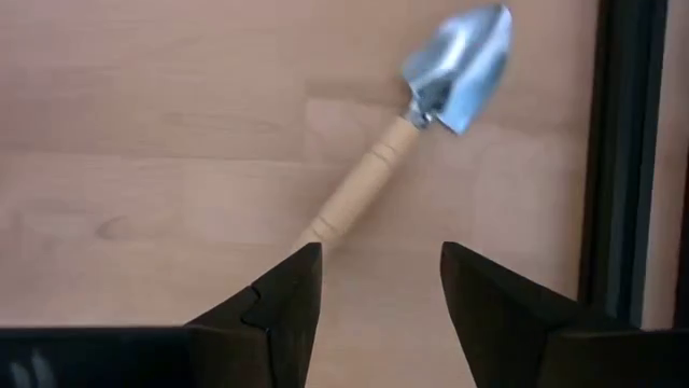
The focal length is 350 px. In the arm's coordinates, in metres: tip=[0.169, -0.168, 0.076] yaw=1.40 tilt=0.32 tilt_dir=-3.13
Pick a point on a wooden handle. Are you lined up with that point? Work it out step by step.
Wooden handle: at (361, 194)
Spot straight below the gripper: (374, 223)
Error right in the picture: about -0.007 m
Error up in the picture: about 0.016 m
Picture right, in the arm's axes = (cos(yaw), sin(yaw)) = (cos(1.40), sin(1.40)) = (0.170, 0.985)
Picture up, in the arm's axes = (-sin(yaw), cos(yaw)) = (-0.985, 0.170)
Move = error right * picture right + error up * picture up = -0.007 * (0.170, 0.985) + 0.016 * (-0.985, 0.170) = (-0.017, -0.004) m
New position = tip + move = (0.169, -0.168) + (-0.017, -0.004) = (0.152, -0.172) m
Distance to move = sqrt((-0.017)^2 + (-0.004)^2) = 0.017 m
Lined up (within 0.02 m)? 0.017 < 0.02, so yes
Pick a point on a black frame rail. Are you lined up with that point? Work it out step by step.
Black frame rail: at (619, 162)
Spot straight below the gripper: (374, 223)
Error right in the picture: about 0.128 m
Error up in the picture: about 0.034 m
Picture right, in the arm's axes = (cos(yaw), sin(yaw)) = (cos(1.40), sin(1.40)) = (0.170, 0.985)
Picture up, in the arm's axes = (-sin(yaw), cos(yaw)) = (-0.985, 0.170)
Move = error right * picture right + error up * picture up = 0.128 * (0.170, 0.985) + 0.034 * (-0.985, 0.170) = (-0.012, 0.132) m
New position = tip + move = (0.169, -0.168) + (-0.012, 0.132) = (0.157, -0.036) m
Distance to move = sqrt((-0.012)^2 + 0.132^2) = 0.133 m
Lined up (within 0.02 m)? 0.133 >= 0.02, so no
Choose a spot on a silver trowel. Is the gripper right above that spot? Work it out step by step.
Silver trowel: at (458, 66)
Spot straight below the gripper: (374, 223)
Error right in the picture: about 0.044 m
Error up in the picture: about 0.085 m
Picture right, in the arm's axes = (cos(yaw), sin(yaw)) = (cos(1.40), sin(1.40)) = (0.170, 0.985)
Picture up, in the arm's axes = (-sin(yaw), cos(yaw)) = (-0.985, 0.170)
Move = error right * picture right + error up * picture up = 0.044 * (0.170, 0.985) + 0.085 * (-0.985, 0.170) = (-0.076, 0.058) m
New position = tip + move = (0.169, -0.168) + (-0.076, 0.058) = (0.093, -0.110) m
Distance to move = sqrt((-0.076)^2 + 0.058^2) = 0.096 m
Lined up (within 0.02 m)? 0.096 >= 0.02, so no
